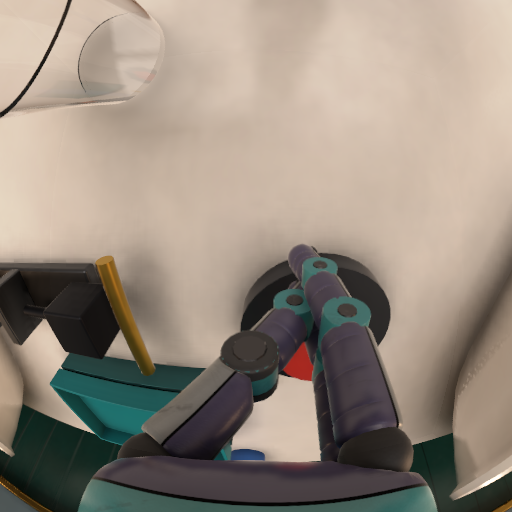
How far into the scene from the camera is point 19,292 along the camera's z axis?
0.559 feet

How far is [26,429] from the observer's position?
0.639 meters

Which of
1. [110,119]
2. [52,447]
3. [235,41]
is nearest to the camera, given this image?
[235,41]

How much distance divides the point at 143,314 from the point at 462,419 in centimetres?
34.1

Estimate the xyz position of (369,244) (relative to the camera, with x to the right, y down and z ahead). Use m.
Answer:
(0.075, -0.008, 0.163)

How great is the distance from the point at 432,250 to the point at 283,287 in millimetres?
115

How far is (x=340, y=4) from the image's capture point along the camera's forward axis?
0.094m

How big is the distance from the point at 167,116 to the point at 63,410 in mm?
539

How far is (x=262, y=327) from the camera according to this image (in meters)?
0.082

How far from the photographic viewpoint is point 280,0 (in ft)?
0.314

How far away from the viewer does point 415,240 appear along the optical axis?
159 mm

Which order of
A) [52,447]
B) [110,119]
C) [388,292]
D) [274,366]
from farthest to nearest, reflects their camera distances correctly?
[52,447], [388,292], [110,119], [274,366]

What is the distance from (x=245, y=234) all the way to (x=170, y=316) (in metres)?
0.095

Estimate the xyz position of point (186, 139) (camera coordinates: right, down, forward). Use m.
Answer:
(-0.040, -0.067, 0.137)

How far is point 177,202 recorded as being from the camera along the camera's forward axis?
0.511ft

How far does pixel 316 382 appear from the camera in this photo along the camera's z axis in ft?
0.253

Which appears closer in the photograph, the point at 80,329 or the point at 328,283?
the point at 328,283

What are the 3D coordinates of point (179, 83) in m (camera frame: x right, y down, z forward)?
(-0.043, -0.097, 0.122)

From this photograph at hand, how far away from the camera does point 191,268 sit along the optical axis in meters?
0.178

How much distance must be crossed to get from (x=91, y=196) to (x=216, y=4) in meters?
0.147

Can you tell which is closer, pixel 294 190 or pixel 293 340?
pixel 293 340

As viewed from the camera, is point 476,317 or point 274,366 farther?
point 476,317

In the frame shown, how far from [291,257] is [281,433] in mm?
298
